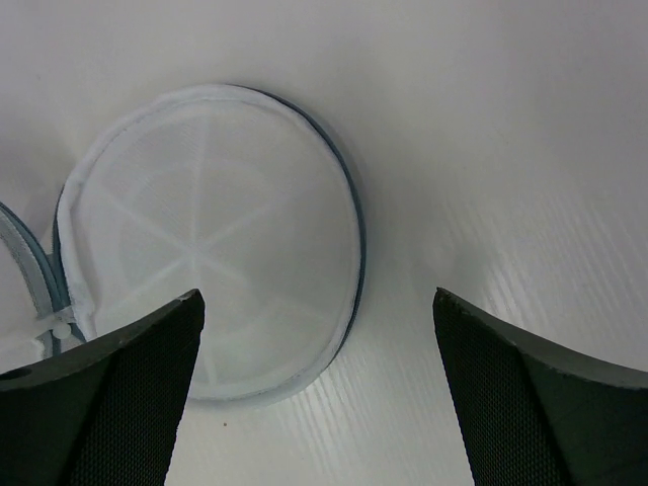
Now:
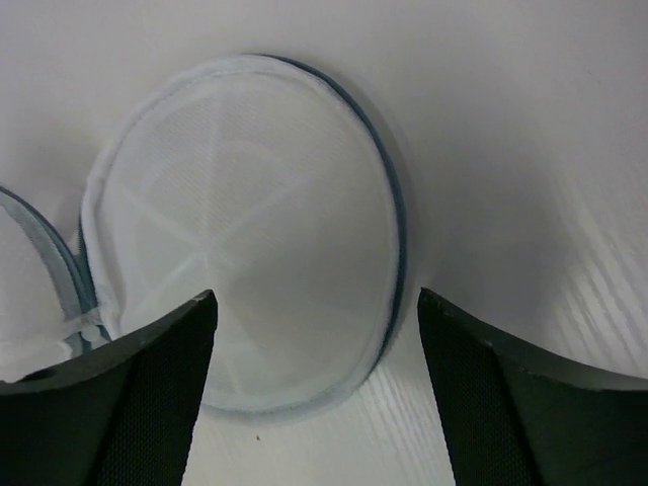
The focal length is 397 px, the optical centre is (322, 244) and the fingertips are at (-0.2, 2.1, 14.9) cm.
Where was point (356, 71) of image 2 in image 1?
[327, 109]
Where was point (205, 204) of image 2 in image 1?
[191, 212]
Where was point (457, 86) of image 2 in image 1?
[408, 133]
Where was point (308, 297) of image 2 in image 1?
[282, 297]
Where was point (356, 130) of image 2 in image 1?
[329, 159]
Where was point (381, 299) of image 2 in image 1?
[345, 298]
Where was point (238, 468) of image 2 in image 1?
[205, 453]
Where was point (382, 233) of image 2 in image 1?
[347, 244]
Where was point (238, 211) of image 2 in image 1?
[224, 220]
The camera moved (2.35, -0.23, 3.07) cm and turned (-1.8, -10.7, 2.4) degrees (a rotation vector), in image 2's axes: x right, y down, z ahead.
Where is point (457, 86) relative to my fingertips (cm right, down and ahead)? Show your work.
Same point in image 1: (408, 133)
Lens distortion: small
Corrected for the turn = (408, 133) rotated by (1.8, 10.7, -2.4) degrees = (486, 107)
Parallax in x = 486 - 457 = 29 px
Pixels from centre = 486 - 322 = 164 px
Depth = (focal length * move right - pixels from centre * move ahead) / parallax = (397 * 2.35 - 164 * 3.07) / 29 = (932.95 - 503.48) / 29 = 429.47 / 29 = 14.8 cm
Right of the camera = (x - centre x) * depth / focal length = (457 - 322) * 14.8 / 397 = 5.0 cm
Down from the camera = (y - centre y) * depth / focal length = (86 - 244) * 14.8 / 397 = -5.9 cm
From the fingertips = (right, down, depth) - fingertips = (5.0, -5.9, 14.8) - (-0.2, 2.1, 14.9) = (5.2, -8.0, -0.1) cm
Between the fingers? no
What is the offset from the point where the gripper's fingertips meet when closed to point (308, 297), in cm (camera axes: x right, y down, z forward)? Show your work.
Same point in image 1: (282, 297)
Lens distortion: small
Corrected for the turn = (282, 297) rotated by (1.8, 10.7, -2.4) degrees = (358, 284)
Parallax in x = 358 - 308 = 50 px
Pixels from centre = 358 - 322 = 36 px
Depth = (focal length * move right - pixels from centre * move ahead) / parallax = (397 * 2.35 - 36 * 3.07) / 50 = (932.95 - 110.52) / 50 = 822.43 / 50 = 16.4 cm
Right of the camera = (x - centre x) * depth / focal length = (308 - 322) * 16.4 / 397 = -0.6 cm
Down from the camera = (y - centre y) * depth / focal length = (297 - 244) * 16.4 / 397 = 2.2 cm
From the fingertips = (right, down, depth) - fingertips = (-0.6, 2.2, 16.4) - (-0.2, 2.1, 14.9) = (-0.4, 0.1, 1.5) cm
Between the fingers? maybe
